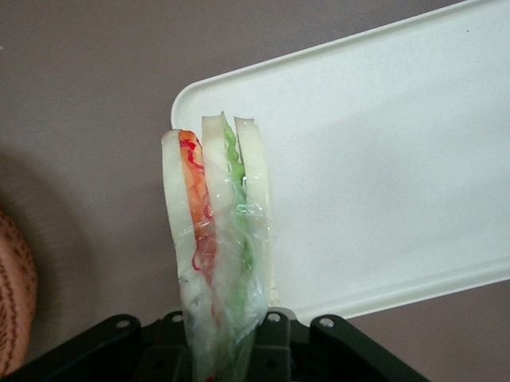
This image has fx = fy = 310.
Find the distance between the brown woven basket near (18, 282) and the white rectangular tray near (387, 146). Roughly 35.9 cm
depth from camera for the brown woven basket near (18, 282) Roughly 26.9 cm
